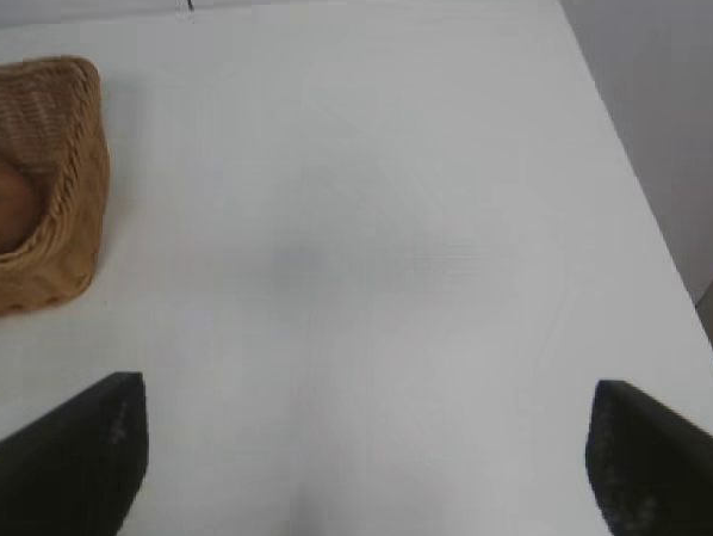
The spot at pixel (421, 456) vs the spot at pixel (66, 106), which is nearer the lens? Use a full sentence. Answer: Of the spot at pixel (421, 456) and the spot at pixel (66, 106), nearest the camera position is the spot at pixel (421, 456).
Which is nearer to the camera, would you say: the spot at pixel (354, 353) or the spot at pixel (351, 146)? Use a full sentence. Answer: The spot at pixel (354, 353) and the spot at pixel (351, 146) differ in depth, and the closer of them is the spot at pixel (354, 353).
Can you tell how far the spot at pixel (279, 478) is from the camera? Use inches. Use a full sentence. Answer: Along the camera's viewing axis, the spot at pixel (279, 478) is 13.4 inches out.
